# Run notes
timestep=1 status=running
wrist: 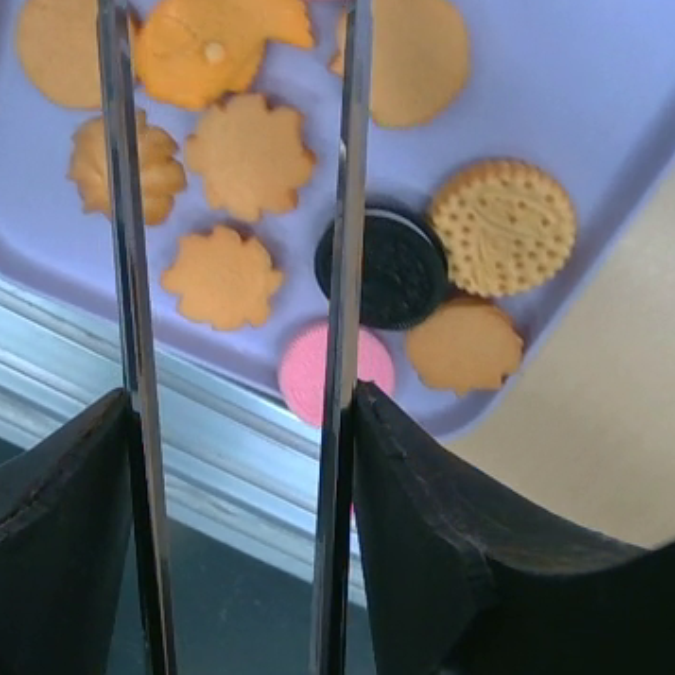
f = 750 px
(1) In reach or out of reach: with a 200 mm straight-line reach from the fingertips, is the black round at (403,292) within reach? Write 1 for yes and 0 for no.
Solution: 1
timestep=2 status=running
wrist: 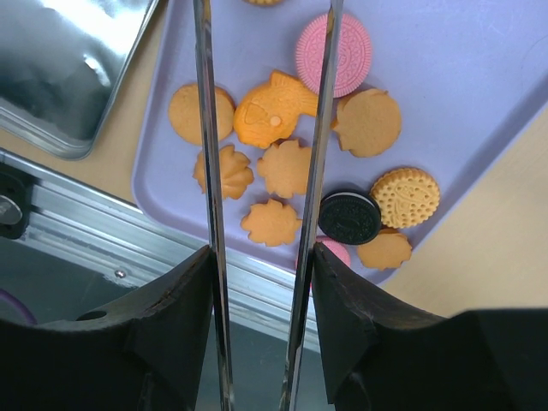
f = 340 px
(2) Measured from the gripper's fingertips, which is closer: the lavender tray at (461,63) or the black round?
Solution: the black round
